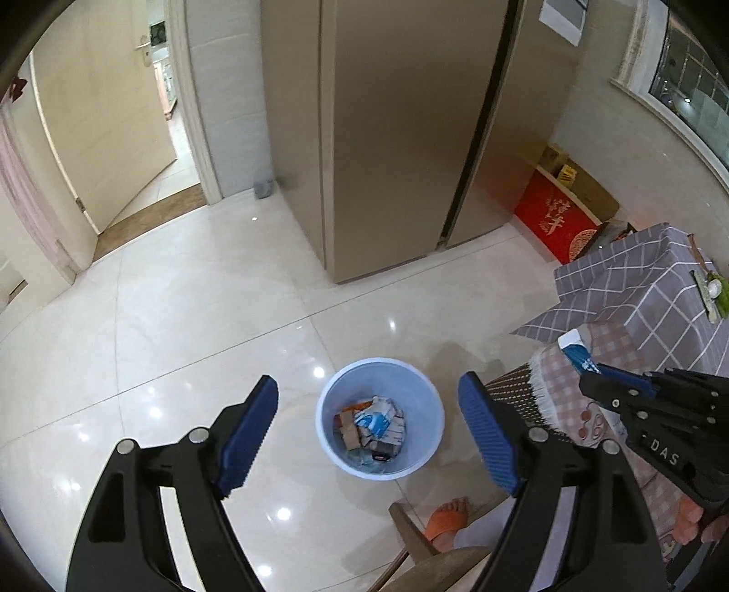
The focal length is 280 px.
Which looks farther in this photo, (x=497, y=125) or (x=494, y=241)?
(x=494, y=241)

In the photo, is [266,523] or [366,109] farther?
[266,523]

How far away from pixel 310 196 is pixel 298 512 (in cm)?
89.8

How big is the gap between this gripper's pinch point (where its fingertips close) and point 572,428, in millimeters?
372

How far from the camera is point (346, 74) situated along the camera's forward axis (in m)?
0.382

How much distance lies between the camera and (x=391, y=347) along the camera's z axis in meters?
0.860

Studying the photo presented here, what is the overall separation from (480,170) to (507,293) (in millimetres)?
495

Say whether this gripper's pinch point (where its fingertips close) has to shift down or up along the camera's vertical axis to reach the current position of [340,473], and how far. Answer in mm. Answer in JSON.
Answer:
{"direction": "down", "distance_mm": 417}

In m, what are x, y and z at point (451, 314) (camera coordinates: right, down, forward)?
(0.291, 0.035, 0.941)

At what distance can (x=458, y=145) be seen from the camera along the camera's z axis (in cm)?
65.1

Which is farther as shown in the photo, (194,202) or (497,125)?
(194,202)

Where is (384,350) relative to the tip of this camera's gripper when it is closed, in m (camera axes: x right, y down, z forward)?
(0.053, 0.108, 0.721)

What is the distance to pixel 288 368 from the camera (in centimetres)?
79.6

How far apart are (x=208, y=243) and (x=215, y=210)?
0.224 m

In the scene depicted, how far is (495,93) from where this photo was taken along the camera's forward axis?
539 mm

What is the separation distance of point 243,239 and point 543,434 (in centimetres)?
117.1

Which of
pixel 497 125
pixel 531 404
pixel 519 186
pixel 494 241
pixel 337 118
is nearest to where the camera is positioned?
pixel 531 404

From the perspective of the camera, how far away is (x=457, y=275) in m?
1.033

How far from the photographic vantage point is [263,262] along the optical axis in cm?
99.2

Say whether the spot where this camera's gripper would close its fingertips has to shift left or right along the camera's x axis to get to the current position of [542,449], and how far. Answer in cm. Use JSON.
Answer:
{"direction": "right", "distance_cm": 5.1}

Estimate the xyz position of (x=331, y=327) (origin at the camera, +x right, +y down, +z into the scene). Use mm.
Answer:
(-111, 74, 880)

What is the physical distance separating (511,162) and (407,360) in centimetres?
78.6

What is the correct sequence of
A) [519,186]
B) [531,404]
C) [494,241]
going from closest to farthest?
[531,404]
[519,186]
[494,241]

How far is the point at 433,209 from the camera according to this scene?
2.771 feet

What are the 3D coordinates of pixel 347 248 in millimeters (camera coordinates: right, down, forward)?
(-58, -164, 809)

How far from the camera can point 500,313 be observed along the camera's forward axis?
3.149ft

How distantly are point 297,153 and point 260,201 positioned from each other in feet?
1.736
